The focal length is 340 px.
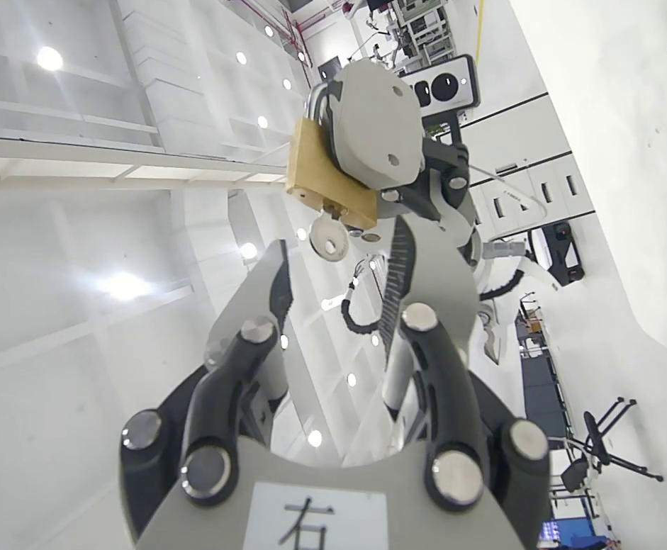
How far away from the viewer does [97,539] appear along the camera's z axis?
101.71 inches

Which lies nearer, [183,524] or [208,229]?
[183,524]

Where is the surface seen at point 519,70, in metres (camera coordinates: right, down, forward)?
(1.575, -1.710, 2.692)

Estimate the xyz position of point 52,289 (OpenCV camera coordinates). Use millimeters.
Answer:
(-2359, 131, 2717)

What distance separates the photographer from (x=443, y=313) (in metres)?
0.106

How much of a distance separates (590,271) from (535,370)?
2.679 m

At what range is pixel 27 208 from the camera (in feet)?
8.793

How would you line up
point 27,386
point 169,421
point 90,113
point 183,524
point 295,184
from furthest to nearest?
1. point 90,113
2. point 27,386
3. point 295,184
4. point 169,421
5. point 183,524

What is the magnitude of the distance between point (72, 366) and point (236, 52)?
5.520 m

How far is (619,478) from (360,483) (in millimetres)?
4725

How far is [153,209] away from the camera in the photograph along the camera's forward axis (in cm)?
377.8

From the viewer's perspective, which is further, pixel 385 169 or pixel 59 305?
pixel 59 305

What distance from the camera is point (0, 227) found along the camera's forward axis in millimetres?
2468

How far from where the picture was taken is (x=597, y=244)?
249.7cm

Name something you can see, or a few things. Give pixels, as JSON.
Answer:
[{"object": "key", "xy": [329, 239]}]

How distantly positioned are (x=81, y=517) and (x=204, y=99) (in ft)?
15.528

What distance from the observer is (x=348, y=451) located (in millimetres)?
5355
